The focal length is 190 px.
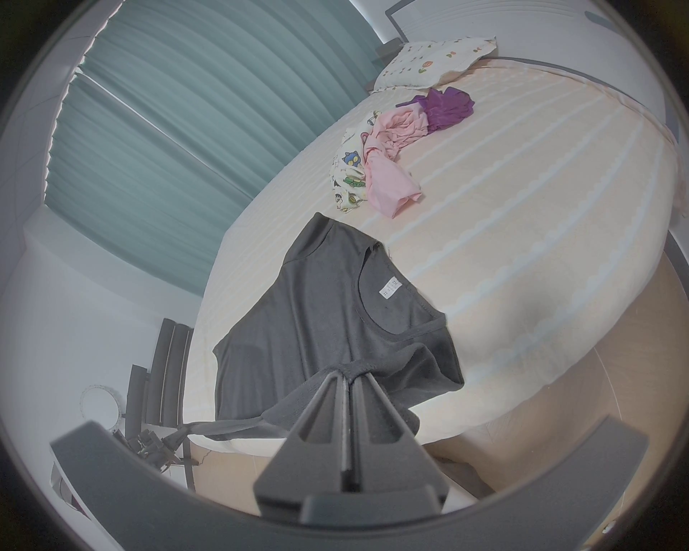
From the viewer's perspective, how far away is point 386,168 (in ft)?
1.033

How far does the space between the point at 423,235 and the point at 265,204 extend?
0.929 meters

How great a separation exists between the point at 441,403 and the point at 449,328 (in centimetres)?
8.6

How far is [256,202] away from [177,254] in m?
1.493

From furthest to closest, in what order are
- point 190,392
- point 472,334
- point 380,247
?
1. point 190,392
2. point 380,247
3. point 472,334

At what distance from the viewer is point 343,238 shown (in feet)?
1.212

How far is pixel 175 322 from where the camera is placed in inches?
69.26

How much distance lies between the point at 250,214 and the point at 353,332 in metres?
1.097

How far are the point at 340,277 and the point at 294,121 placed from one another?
4.923 feet

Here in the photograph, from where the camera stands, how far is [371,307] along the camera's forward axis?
267mm

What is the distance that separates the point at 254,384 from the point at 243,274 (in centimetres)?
43.5

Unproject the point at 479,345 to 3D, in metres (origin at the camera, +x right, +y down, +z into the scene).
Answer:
(0.146, 0.075, 0.166)

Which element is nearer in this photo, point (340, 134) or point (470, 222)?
point (470, 222)

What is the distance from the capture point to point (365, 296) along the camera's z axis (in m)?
0.284

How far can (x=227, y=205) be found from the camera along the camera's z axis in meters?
1.507

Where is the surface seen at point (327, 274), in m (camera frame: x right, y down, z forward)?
(-0.032, -0.003, 0.356)

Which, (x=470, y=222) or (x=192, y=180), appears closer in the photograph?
(x=470, y=222)

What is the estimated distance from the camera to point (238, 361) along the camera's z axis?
0.414m

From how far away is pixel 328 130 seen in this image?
951 mm

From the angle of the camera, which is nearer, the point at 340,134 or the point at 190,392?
the point at 190,392

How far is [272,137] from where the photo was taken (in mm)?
1200

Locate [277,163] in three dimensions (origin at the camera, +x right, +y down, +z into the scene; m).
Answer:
(-0.566, -0.945, 1.364)

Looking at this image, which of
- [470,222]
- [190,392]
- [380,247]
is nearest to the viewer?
[470,222]
